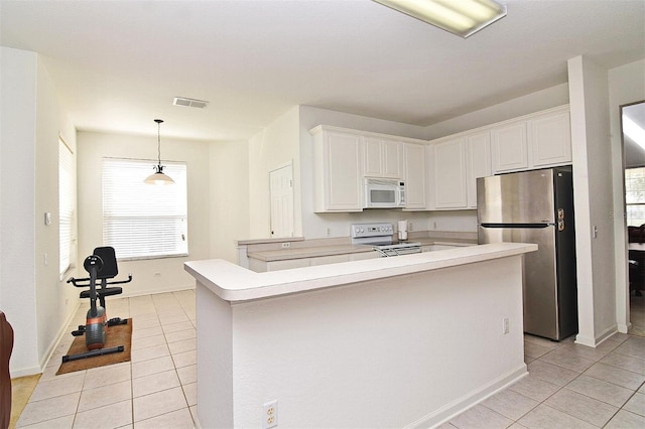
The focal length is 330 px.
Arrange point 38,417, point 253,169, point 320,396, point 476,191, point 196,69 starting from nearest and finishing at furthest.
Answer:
point 320,396 → point 38,417 → point 196,69 → point 476,191 → point 253,169

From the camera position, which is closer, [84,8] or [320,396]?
[320,396]

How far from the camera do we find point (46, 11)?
2191 millimetres

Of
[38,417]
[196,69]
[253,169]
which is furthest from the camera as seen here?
[253,169]

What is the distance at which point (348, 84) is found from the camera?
3.52m

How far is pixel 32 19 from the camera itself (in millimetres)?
2283

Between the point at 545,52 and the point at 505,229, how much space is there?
1703mm

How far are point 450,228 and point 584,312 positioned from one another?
6.83ft

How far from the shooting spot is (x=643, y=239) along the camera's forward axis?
134 inches

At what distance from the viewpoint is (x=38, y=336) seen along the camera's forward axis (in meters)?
2.79

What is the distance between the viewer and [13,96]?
8.90 feet

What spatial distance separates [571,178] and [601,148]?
0.40m

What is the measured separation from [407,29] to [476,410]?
106 inches

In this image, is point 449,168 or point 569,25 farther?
point 449,168

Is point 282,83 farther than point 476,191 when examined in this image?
No

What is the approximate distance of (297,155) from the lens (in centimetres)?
415

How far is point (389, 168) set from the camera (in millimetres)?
4438

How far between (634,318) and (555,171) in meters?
2.03

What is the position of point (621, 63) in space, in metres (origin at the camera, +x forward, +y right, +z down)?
(3.27, 2.97, -1.50)

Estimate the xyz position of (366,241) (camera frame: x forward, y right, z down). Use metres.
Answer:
(4.55, 0.61, 0.37)

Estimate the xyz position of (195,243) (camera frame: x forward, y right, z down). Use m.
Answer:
(5.98, -2.32, 0.52)

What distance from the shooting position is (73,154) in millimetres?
4711

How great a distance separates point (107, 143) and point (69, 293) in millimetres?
2387
